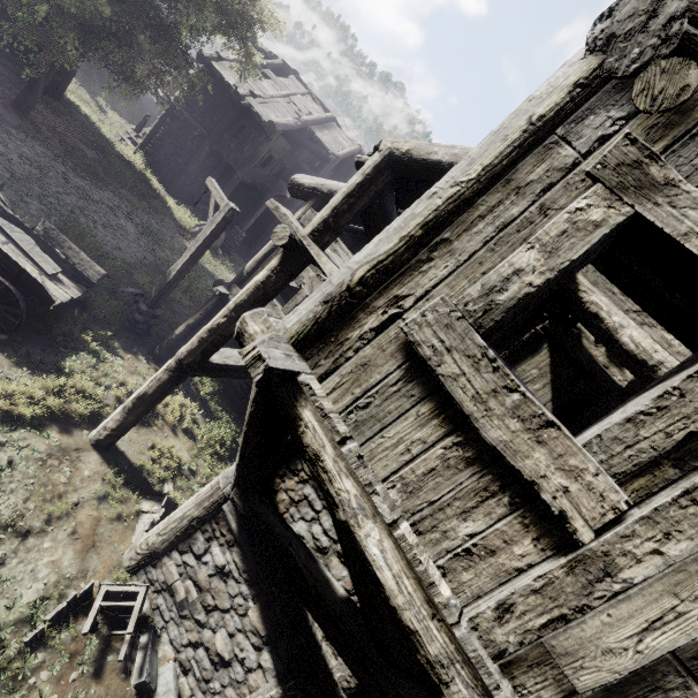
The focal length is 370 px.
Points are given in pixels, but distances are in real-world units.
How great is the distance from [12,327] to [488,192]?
850 centimetres

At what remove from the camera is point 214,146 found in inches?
787

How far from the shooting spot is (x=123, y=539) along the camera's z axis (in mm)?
6020

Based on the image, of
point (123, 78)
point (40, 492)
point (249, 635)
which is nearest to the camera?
point (249, 635)

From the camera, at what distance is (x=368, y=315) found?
230cm

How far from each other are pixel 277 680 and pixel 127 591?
7.64 ft

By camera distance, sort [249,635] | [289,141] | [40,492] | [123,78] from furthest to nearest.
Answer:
1. [289,141]
2. [123,78]
3. [40,492]
4. [249,635]

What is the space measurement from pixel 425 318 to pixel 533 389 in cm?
942

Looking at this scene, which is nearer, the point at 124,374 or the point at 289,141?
the point at 124,374

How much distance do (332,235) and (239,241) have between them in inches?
689

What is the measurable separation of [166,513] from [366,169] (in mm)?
6562

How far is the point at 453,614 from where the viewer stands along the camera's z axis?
178 centimetres

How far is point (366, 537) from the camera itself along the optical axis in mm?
2013

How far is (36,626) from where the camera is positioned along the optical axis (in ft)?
14.7

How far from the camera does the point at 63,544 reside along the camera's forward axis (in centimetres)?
530

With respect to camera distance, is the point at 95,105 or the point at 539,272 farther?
the point at 95,105

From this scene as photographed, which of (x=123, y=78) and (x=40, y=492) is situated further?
(x=123, y=78)

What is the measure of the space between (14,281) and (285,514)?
6604mm

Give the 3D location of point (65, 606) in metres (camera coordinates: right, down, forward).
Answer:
(-3.58, 3.24, 4.68)

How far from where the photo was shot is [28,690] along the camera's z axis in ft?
13.3

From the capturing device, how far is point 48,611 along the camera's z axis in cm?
463

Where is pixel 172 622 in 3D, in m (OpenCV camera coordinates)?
(-2.51, 3.89, 5.29)

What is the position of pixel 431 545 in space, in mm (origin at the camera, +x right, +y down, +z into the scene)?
(439, 1041, 1963)
